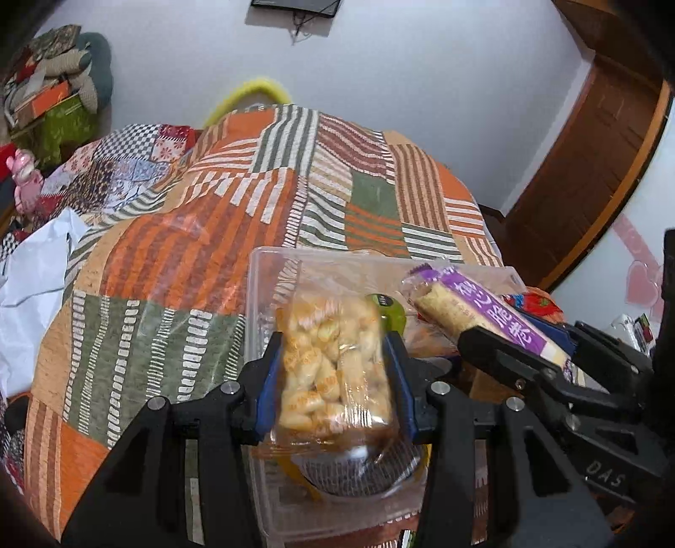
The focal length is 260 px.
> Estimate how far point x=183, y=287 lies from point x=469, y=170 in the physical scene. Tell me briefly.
Close to 202.6 cm.
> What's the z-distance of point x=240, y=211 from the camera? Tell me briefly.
30.4 cm, roughly.
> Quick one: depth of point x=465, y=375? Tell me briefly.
Looks like 14.1 cm.
